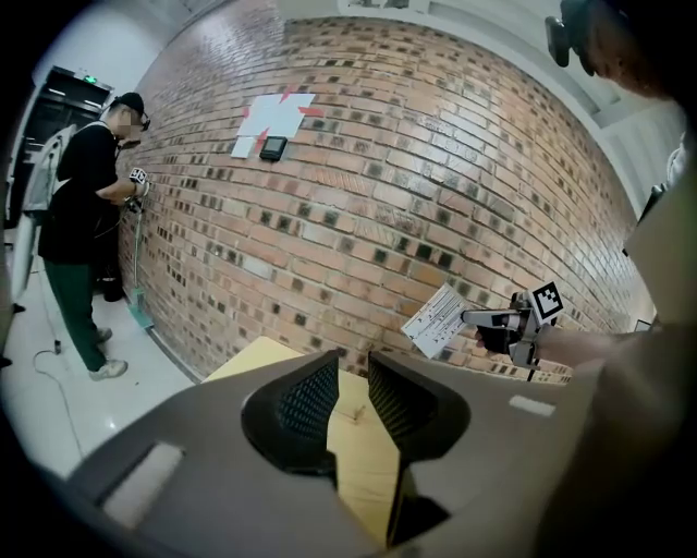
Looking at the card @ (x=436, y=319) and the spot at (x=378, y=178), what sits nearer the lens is the card @ (x=436, y=319).
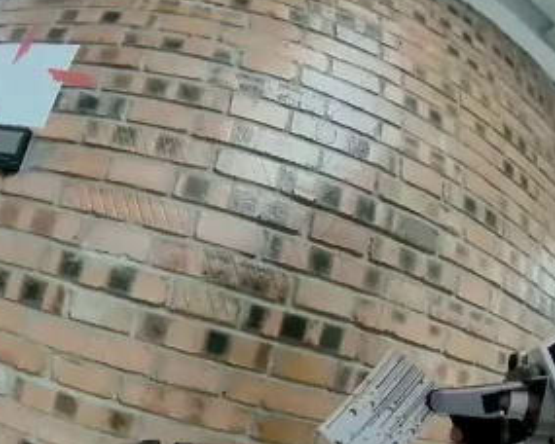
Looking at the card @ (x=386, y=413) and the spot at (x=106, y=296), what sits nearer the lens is the card @ (x=386, y=413).
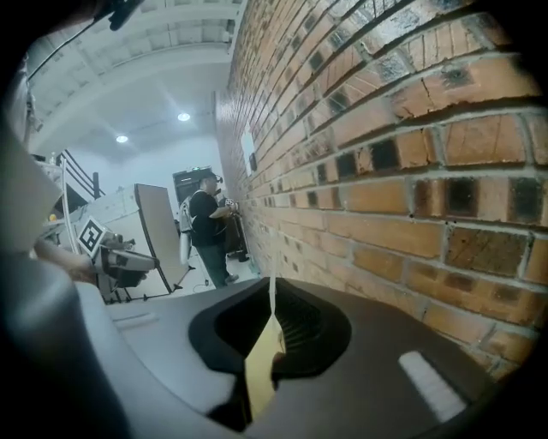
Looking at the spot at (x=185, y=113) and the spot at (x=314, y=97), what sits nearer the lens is the spot at (x=314, y=97).
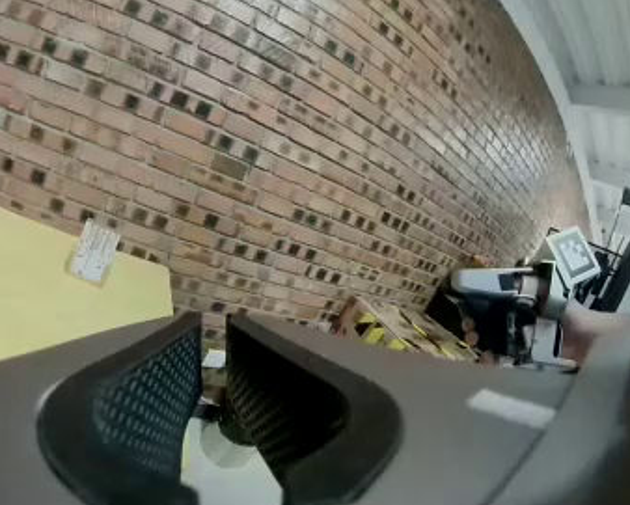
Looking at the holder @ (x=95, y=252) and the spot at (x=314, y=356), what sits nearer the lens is the spot at (x=314, y=356).
